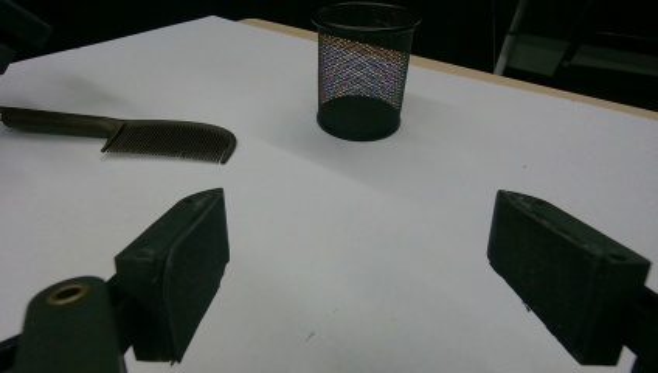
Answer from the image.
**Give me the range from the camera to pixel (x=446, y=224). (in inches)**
9.2

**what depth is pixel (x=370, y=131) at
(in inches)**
12.1

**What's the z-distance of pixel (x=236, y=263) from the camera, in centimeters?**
20.7

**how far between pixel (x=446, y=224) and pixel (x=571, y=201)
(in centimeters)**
10.7

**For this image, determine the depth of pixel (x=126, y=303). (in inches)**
2.4

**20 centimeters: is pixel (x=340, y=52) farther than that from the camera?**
Yep.

